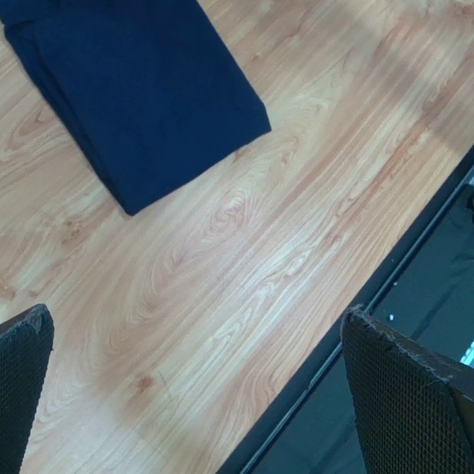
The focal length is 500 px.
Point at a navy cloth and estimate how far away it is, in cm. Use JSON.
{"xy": [137, 75], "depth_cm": 52.7}
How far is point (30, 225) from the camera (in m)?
0.496
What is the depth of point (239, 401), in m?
0.521
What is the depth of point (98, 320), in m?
0.501
